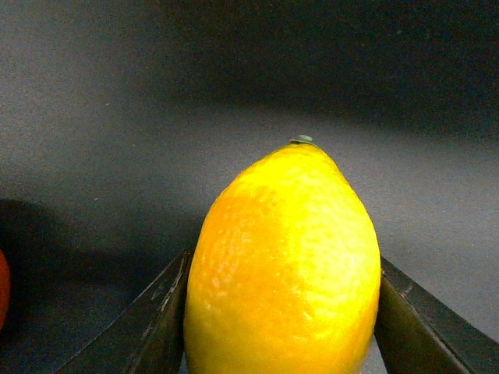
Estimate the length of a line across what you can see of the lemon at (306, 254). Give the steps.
True size ~ 4.6 cm
Endpoints: (194, 254), (379, 254)
Size in the image = 379 - 194 = 185 px
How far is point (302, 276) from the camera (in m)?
0.066
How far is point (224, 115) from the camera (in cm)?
11.9
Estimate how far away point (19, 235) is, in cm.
11.6
